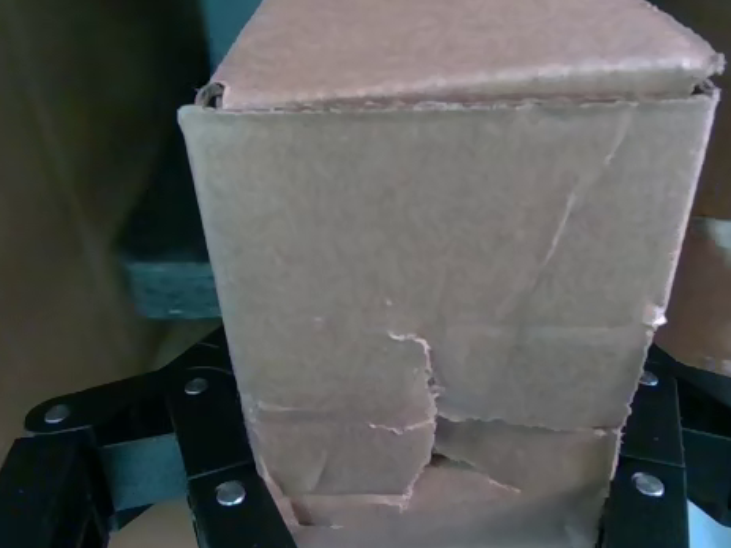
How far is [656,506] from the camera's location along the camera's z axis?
9.2 cm

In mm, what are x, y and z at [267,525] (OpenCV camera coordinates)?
(-13, 32, 89)

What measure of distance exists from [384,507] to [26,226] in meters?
0.28

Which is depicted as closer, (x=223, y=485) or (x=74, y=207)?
(x=223, y=485)

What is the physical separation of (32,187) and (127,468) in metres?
0.26

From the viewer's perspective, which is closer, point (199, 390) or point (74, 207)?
point (199, 390)

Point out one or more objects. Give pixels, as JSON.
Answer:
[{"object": "box", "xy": [447, 250]}]

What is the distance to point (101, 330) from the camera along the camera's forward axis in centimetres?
39.7

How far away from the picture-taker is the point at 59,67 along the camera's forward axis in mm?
355

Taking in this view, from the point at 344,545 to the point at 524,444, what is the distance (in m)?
0.03

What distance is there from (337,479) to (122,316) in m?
0.35

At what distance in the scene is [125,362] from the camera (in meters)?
0.43

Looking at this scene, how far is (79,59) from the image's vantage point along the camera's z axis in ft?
1.23

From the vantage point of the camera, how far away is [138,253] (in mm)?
407

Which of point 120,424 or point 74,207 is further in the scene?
point 74,207

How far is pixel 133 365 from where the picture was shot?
437 millimetres

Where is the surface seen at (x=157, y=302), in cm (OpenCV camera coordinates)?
(-12.7, 1.7, 42.0)

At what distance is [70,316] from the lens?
361 millimetres
